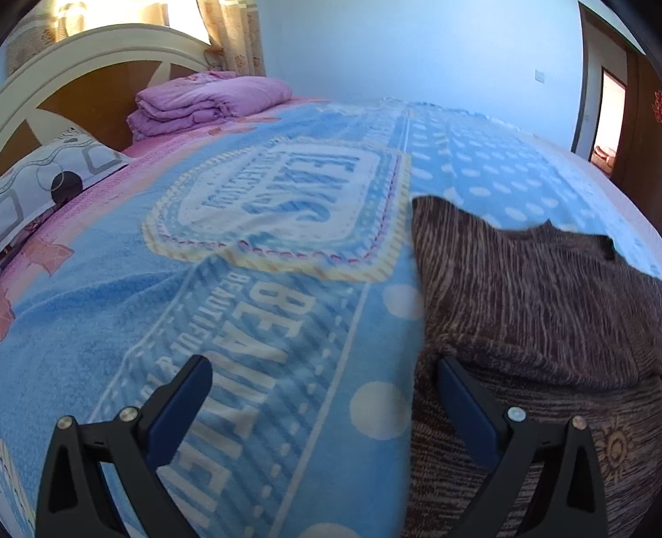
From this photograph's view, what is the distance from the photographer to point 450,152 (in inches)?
15.81

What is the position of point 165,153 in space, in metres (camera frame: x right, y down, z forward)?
(-0.343, -0.247, 0.438)

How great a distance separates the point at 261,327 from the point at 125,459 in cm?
11.1

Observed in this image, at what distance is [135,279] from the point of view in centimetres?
17.2

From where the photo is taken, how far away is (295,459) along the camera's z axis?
93 millimetres

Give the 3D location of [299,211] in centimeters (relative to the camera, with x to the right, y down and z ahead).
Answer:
(-2.8, -5.3, 24.1)

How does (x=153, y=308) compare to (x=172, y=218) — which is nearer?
(x=153, y=308)

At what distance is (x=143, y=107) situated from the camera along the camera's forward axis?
62.4 centimetres

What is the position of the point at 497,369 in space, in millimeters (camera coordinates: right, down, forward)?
(92, 53, 117)

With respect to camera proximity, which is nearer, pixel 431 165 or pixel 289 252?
pixel 289 252

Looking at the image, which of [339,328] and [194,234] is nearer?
[339,328]

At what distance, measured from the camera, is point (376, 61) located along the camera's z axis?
151.2 cm

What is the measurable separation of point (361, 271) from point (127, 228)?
0.863 feet

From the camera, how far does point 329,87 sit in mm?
1734

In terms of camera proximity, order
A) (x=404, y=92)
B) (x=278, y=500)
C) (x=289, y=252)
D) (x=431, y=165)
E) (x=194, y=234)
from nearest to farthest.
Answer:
(x=278, y=500) → (x=289, y=252) → (x=194, y=234) → (x=431, y=165) → (x=404, y=92)

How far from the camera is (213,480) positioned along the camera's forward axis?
8.1 centimetres

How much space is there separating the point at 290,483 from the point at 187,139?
649 millimetres

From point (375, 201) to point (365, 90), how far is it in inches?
76.85

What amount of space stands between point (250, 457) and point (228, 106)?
83.0cm

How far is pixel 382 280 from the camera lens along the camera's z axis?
0.174 metres

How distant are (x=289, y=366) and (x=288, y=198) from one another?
18.4 centimetres

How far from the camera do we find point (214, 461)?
88 mm

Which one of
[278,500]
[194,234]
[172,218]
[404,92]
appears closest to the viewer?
[278,500]
